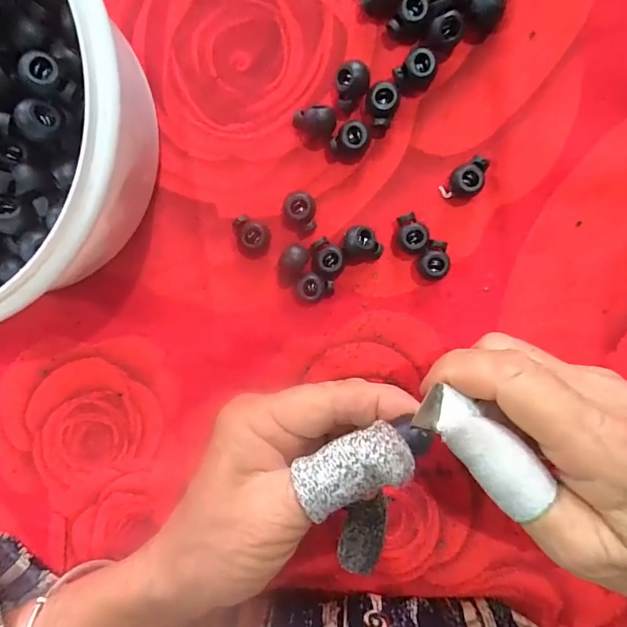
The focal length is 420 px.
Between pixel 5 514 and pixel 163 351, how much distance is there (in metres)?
0.132

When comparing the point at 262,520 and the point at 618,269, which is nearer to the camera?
the point at 262,520

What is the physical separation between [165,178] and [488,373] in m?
0.171

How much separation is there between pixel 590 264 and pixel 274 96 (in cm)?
17.2

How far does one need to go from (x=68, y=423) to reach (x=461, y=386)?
20.6 centimetres

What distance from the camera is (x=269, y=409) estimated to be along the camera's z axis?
0.170 metres

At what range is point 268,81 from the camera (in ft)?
0.655

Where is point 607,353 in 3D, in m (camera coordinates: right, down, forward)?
(0.144, 0.020, 0.206)

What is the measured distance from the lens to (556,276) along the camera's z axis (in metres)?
0.204

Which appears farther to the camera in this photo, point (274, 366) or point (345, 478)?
point (274, 366)

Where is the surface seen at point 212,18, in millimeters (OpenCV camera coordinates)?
(-47, -137, 195)

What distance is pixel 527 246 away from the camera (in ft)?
0.664

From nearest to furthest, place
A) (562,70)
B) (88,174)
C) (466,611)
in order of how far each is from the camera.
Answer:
(88,174) < (562,70) < (466,611)

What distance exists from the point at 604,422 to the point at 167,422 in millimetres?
199

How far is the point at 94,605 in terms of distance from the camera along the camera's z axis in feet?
0.577

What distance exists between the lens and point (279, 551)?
0.152 meters

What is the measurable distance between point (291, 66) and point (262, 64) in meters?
0.014

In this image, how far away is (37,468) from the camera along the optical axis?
230 millimetres

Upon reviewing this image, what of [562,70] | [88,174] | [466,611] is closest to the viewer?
[88,174]

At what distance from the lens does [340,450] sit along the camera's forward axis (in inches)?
6.17

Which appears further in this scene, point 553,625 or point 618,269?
point 553,625

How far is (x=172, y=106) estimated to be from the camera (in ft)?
0.657

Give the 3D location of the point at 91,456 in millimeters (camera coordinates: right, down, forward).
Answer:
(-122, 79, 232)
